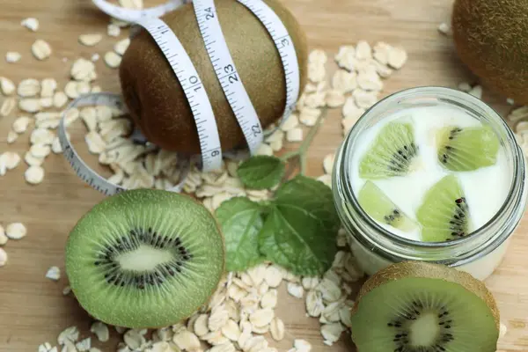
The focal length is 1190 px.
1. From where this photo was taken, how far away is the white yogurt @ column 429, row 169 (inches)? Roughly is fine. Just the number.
17
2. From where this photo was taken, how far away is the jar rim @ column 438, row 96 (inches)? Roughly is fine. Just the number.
17
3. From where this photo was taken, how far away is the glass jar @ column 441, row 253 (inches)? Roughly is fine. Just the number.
16
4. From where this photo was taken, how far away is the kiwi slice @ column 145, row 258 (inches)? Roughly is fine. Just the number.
17
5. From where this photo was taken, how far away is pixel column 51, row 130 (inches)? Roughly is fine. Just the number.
19
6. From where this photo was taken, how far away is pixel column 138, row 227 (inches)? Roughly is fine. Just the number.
17
